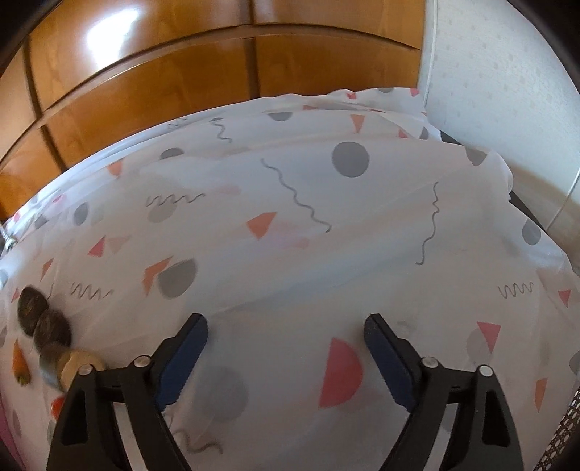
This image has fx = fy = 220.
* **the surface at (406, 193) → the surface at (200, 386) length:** 0.209 m
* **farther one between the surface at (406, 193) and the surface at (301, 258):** the surface at (406, 193)
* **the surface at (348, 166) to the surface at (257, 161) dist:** 0.078 m
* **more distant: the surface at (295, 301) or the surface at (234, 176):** the surface at (234, 176)
